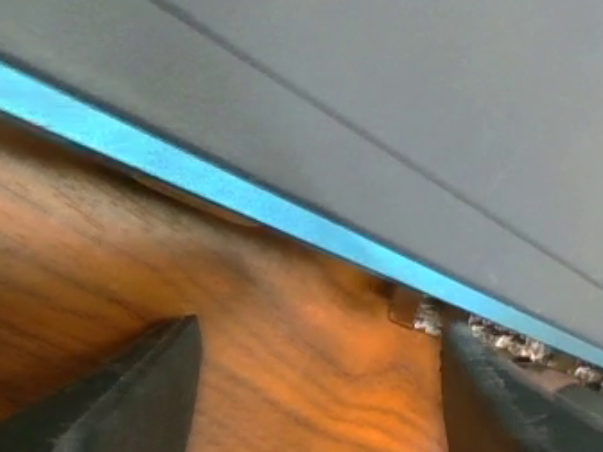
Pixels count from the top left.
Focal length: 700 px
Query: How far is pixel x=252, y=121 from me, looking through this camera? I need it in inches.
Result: About 4 inches.
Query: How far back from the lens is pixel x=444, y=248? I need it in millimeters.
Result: It's about 137 millimeters away.
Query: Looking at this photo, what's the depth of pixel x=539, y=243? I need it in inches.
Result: Pixel x=539, y=243 sits about 6 inches away.
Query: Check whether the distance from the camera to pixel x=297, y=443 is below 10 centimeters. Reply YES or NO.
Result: NO
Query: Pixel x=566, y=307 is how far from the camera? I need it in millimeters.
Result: Approximately 177 millimeters.
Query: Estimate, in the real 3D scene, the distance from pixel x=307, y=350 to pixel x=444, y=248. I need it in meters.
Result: Around 0.06 meters, point to point.
